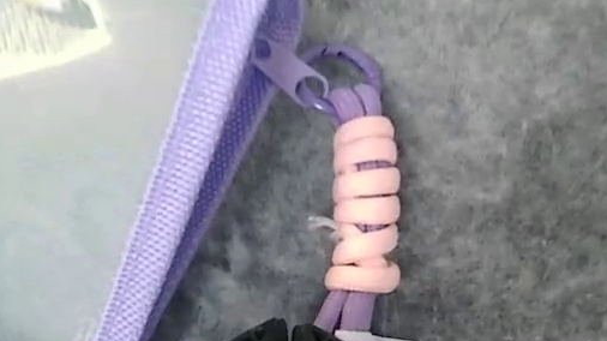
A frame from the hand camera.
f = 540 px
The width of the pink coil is 0.016 meters.
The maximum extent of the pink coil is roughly 0.042 meters.
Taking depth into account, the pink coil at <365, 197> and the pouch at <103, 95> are 0.076 meters apart.
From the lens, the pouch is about 0.145 meters away.
